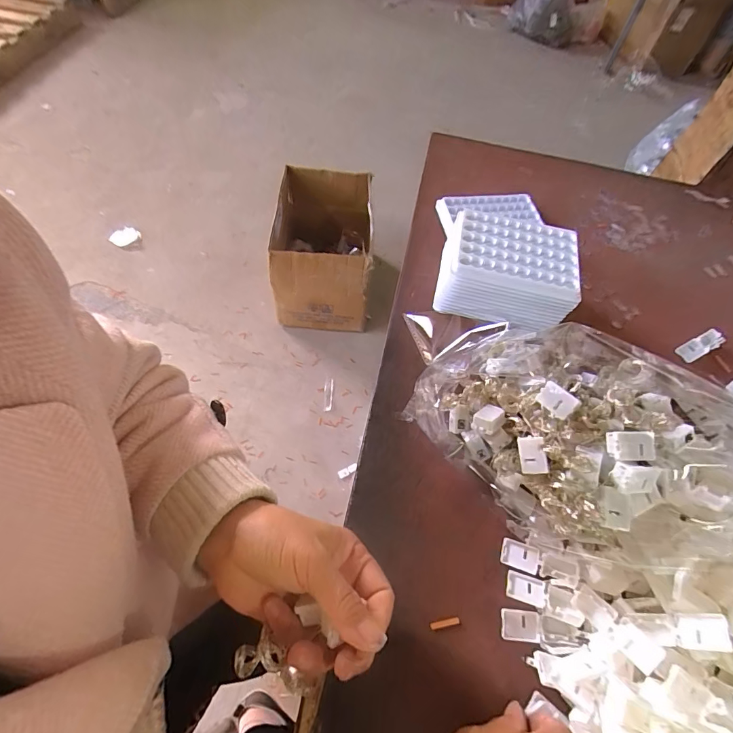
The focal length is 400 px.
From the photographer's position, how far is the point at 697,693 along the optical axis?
24.1 centimetres

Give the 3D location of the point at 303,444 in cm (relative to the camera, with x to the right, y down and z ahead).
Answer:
(-17.8, 21.8, 111.9)

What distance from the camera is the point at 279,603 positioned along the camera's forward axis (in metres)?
0.252

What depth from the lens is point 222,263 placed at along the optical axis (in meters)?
1.410

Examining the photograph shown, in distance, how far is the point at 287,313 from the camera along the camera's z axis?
1239 mm

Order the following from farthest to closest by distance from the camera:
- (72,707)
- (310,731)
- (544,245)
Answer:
(544,245) → (310,731) → (72,707)

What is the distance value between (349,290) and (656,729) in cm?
99.5

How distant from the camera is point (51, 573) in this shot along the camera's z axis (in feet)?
0.618

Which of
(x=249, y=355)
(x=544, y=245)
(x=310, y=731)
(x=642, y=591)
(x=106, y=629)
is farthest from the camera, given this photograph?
(x=249, y=355)

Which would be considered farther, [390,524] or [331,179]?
[331,179]

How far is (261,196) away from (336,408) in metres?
0.910

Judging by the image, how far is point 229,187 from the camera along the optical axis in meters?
1.559

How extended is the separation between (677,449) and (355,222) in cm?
120.7

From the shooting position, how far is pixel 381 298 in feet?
4.660

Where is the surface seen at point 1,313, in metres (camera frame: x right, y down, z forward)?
(-0.171, -0.025, 0.187)

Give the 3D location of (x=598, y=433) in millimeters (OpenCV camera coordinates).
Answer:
(168, 48, 289)

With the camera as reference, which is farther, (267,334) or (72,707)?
(267,334)

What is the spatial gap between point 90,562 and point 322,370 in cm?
101.8

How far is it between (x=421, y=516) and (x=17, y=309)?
0.983 ft

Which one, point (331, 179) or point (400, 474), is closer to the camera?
point (400, 474)

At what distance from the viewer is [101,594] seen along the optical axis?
21.2cm

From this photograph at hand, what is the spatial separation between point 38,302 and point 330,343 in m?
1.060

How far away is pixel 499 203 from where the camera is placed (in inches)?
20.84
